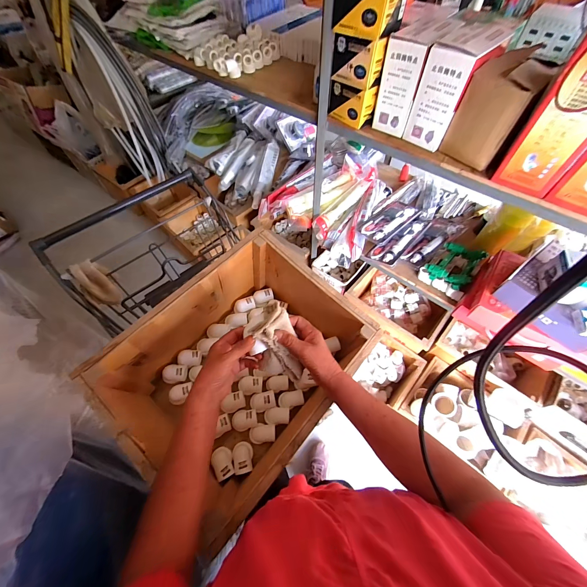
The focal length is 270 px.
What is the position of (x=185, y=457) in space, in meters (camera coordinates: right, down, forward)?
(-0.149, 0.226, 0.369)

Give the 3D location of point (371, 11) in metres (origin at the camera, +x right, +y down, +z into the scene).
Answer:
(0.159, -0.576, 0.548)

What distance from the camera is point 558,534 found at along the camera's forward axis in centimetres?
104.8

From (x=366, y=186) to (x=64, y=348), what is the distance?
48.51 inches

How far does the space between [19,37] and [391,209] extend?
2.268m

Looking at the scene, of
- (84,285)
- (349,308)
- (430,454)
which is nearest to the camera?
(430,454)

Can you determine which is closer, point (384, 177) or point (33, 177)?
point (384, 177)

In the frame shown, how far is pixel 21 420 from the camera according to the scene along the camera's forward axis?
0.717ft

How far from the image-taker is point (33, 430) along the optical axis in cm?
22.2

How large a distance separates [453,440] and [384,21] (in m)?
1.435

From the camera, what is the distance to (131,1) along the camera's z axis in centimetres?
97.2

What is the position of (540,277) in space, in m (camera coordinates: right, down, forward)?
(0.730, -0.046, 0.793)

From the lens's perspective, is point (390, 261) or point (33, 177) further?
point (33, 177)

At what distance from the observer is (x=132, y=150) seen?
61.81 inches

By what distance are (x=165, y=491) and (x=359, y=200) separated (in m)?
1.176

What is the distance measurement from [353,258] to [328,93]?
59.0 cm

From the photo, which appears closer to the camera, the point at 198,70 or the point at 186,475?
the point at 186,475

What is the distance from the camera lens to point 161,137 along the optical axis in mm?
1402

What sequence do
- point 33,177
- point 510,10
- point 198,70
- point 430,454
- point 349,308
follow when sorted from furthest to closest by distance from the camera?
point 33,177 → point 510,10 → point 198,70 → point 349,308 → point 430,454

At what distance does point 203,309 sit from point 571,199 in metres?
0.831

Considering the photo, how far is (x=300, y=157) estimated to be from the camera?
1386 mm

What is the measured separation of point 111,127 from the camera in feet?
4.752

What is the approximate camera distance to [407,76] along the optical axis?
617mm
